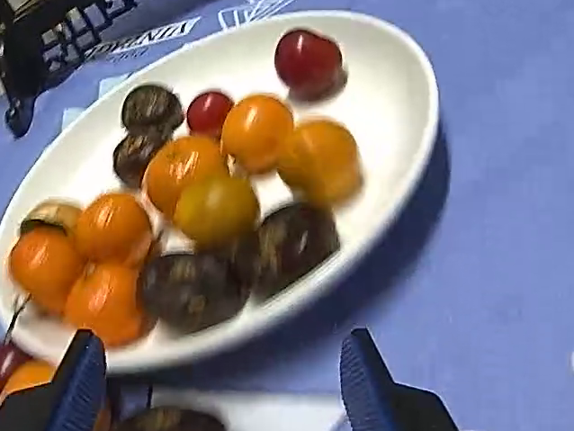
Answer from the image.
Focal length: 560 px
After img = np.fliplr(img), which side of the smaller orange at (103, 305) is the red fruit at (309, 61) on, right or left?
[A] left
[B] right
A
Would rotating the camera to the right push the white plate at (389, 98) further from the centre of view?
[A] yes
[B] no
B
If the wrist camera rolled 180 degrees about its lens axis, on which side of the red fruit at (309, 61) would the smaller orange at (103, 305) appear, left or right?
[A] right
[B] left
A
